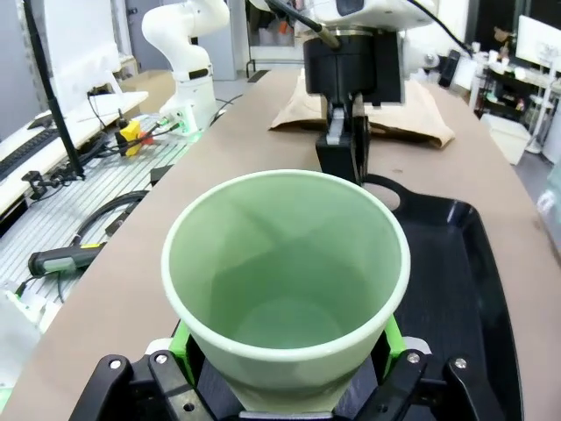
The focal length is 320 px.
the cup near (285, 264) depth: 15.1 cm
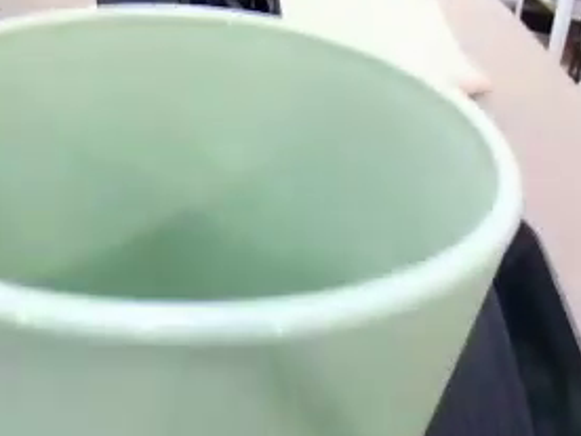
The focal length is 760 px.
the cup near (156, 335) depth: 5.2 cm
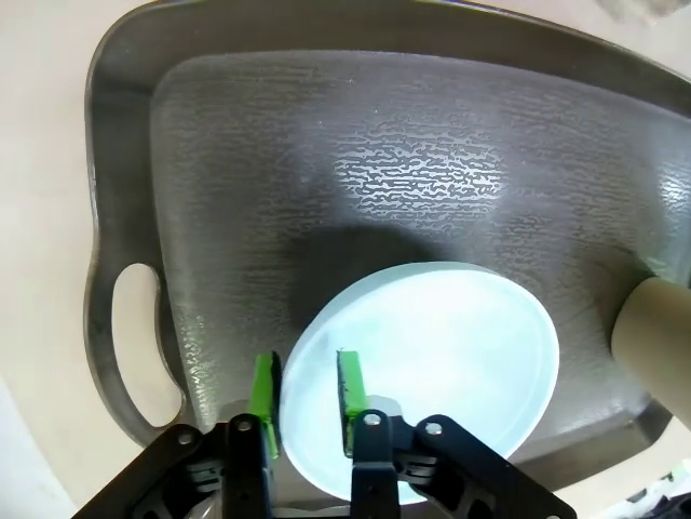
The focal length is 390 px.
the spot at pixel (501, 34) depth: 13.7 cm
